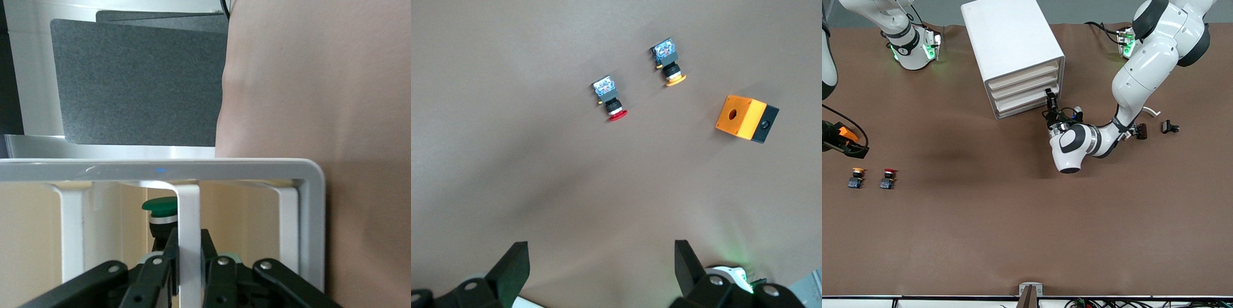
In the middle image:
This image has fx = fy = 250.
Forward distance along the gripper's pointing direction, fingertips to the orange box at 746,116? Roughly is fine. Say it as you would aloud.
thirty centimetres

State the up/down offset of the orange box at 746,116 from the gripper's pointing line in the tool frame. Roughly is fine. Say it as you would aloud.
up: nine centimetres

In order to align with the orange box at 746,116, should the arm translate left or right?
right

